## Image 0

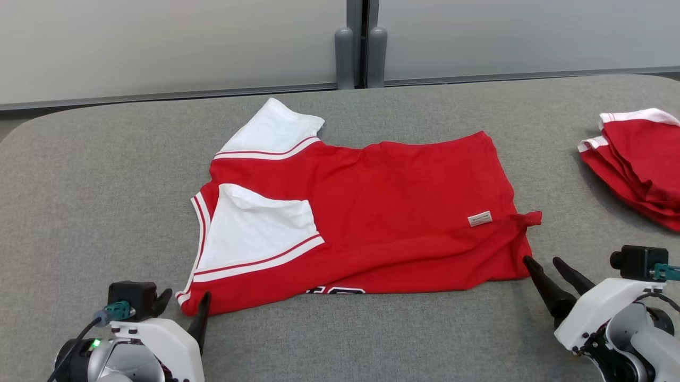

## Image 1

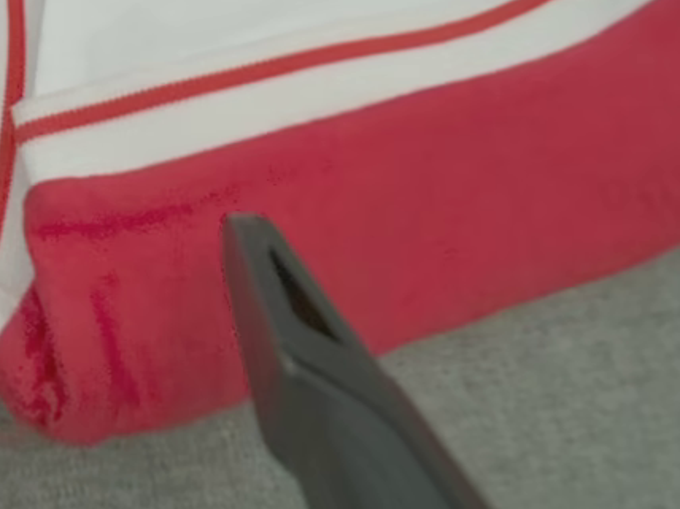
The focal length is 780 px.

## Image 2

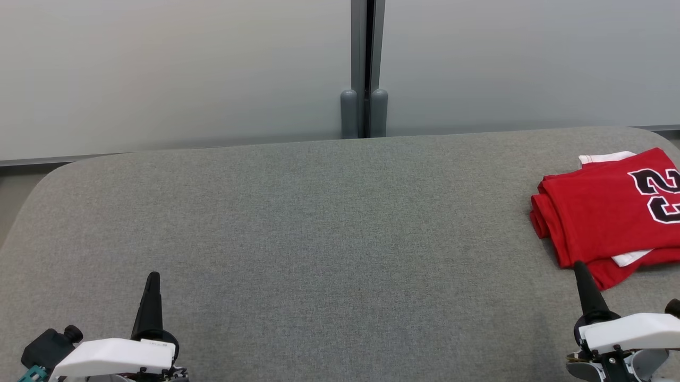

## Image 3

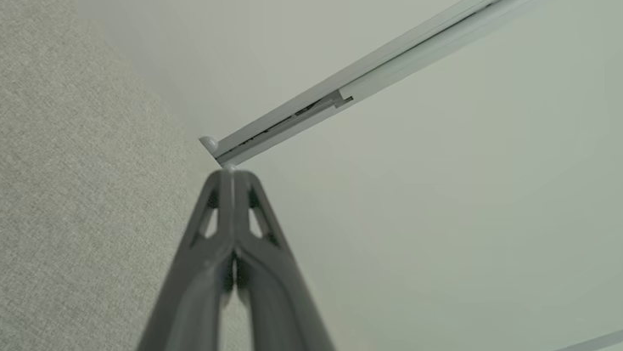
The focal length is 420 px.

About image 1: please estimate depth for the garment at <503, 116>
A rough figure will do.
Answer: Approximately 147 mm.
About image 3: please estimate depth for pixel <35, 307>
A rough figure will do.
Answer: Somewhere near 165 mm.
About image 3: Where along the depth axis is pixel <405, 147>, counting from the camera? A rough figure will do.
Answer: It's about 825 mm away.
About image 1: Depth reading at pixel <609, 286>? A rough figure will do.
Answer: Pixel <609, 286> sits about 165 mm away.
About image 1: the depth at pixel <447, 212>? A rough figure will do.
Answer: 142 mm from the camera.
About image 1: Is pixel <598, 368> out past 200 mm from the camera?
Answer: no
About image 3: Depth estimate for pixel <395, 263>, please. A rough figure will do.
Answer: About 993 mm.
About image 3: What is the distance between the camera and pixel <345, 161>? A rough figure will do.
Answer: The depth is 827 mm.
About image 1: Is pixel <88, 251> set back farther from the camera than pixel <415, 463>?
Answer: yes
